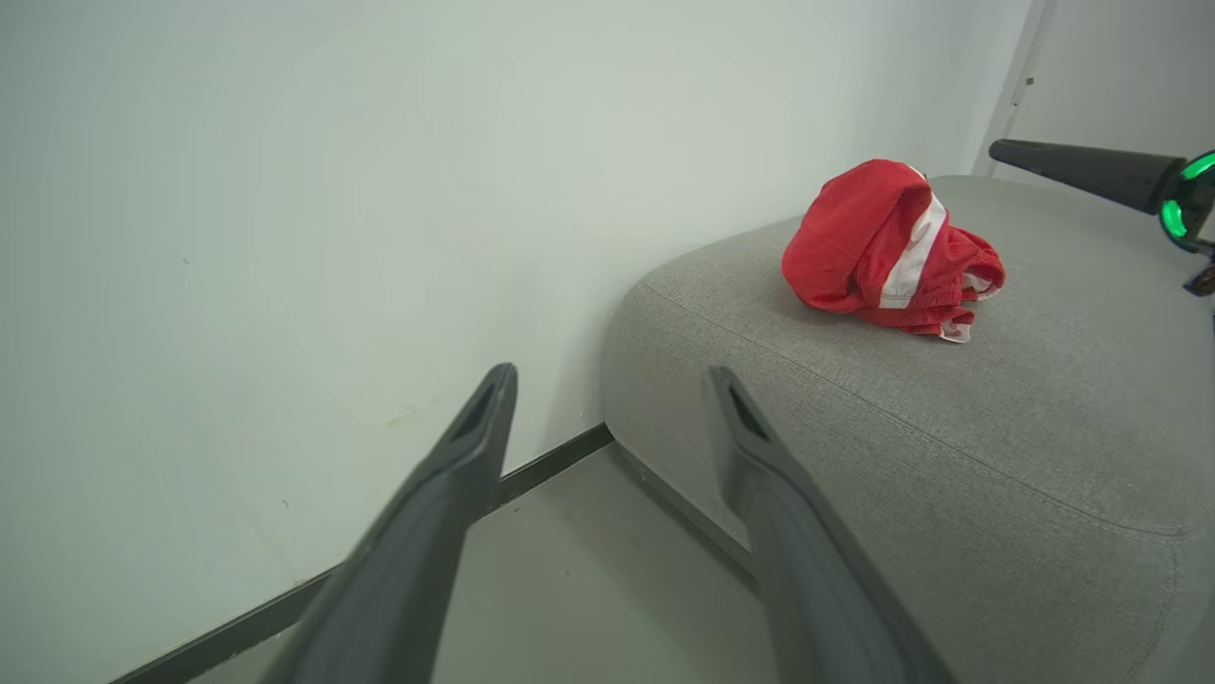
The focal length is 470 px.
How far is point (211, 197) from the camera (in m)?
0.31
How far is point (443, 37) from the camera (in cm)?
36.3
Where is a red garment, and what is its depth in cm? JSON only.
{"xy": [884, 264], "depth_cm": 38.5}
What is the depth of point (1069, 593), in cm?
28.3
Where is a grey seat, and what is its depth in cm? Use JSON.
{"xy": [1006, 452], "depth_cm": 31.9}
